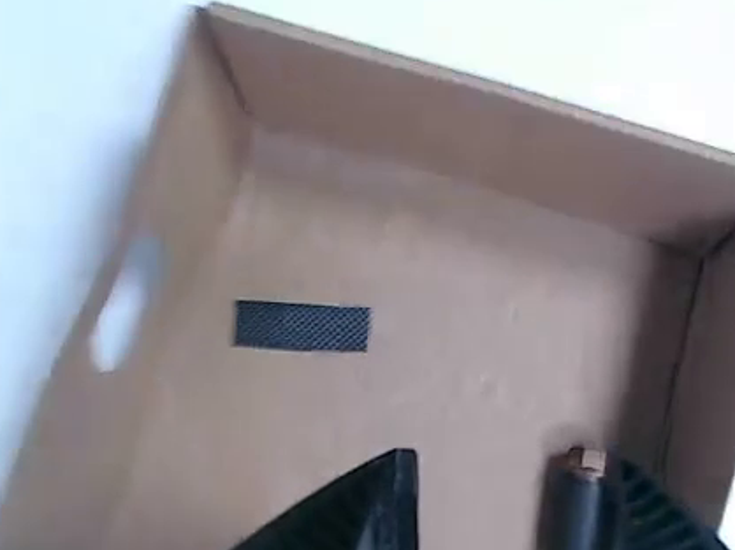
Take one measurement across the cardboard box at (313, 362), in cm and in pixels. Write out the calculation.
Physical size ≈ 20.2 cm
Edges: (89, 296), (728, 487)
Size in pixels = √((728 - 89)² + (487 - 296)²) = 667 px
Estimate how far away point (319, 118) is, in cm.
28.6
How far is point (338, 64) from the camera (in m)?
0.25
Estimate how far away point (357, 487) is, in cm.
12.3
